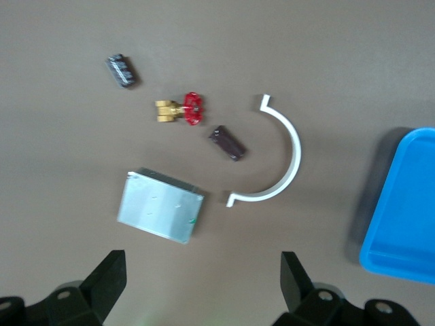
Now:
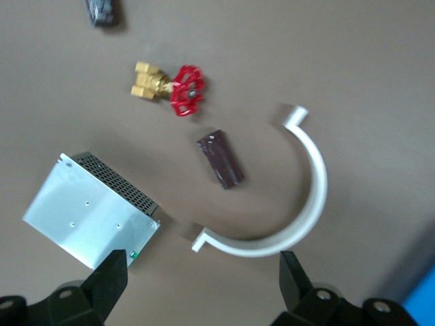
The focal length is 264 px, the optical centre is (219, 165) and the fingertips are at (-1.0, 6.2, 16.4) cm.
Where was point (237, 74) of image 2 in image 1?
[220, 86]
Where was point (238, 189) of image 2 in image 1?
[244, 159]
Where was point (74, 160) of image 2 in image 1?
[138, 173]
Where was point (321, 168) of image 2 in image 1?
[292, 129]
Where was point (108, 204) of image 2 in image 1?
[167, 194]
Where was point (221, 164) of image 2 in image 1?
[228, 147]
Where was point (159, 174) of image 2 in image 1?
[191, 166]
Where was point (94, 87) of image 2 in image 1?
[133, 125]
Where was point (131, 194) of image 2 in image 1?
[179, 184]
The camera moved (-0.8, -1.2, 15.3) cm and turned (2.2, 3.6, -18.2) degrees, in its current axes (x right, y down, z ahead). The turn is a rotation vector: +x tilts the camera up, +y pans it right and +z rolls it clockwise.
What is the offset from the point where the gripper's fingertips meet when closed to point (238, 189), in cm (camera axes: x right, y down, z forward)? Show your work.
Same point in image 1: (244, 159)
Lens distortion: small
Corrected for the turn = (244, 159) rotated by (-2.2, -3.6, 18.2) degrees = (227, 174)
Shift in y = 174 - 189 = -15 px
Pixels from centre = 174 - 165 = 9 px
Depth = (focal length * move down - pixels from centre * move ahead) / shift = (264 * (-1.2) - 9 * 15.3) / (-15) = (-316.8 - 137.7) / (-15) = -454.5 / (-15) = 30.3 cm
Right of the camera = (x - centre x) * depth / focal length = (238 - 219) * 30.3 / 264 = 2.2 cm
Down from the camera = (y - centre y) * depth / focal length = (189 - 165) * 30.3 / 264 = 2.8 cm
Offset = (right, down, depth) - fingertips = (2.2, 2.8, 30.3) - (-1.0, 6.2, 16.4) = (3.2, -3.4, 13.9) cm
Between the fingers? no
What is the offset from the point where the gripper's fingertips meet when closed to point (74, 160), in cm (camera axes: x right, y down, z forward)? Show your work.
Same point in image 1: (138, 173)
Lens distortion: small
Corrected for the turn = (138, 173) rotated by (-2.2, -3.6, 18.2) degrees = (120, 154)
Shift in x = 120 - 74 = 46 px
Pixels from centre = 120 - 219 = -99 px
Depth = (focal length * move right - pixels from centre * move ahead) / shift = (264 * (-0.8) - (-99) * 15.3) / 46 = (-211.2 - (-1514.7)) / 46 = 1303.5 / 46 = 28.3 cm
Right of the camera: about -15.7 cm
Down from the camera: about -0.6 cm
Offset = (right, down, depth) - fingertips = (-15.7, -0.6, 28.3) - (-1.0, 6.2, 16.4) = (-14.7, -6.8, 11.9) cm
Between the fingers? no
